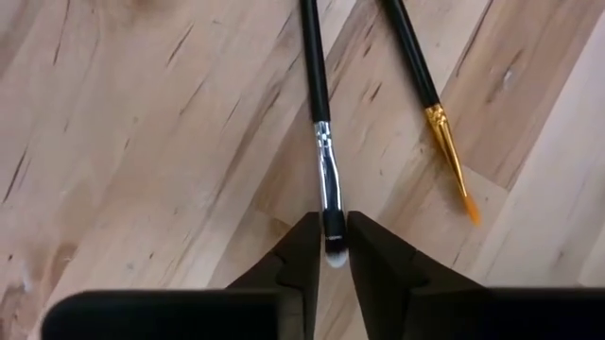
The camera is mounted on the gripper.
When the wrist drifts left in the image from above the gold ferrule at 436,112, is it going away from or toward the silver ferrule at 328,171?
Toward
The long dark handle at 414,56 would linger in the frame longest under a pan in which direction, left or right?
Right
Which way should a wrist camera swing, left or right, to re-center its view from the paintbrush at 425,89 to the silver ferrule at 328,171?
Left
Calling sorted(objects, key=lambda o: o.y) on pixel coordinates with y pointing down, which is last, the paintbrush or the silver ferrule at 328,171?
The silver ferrule
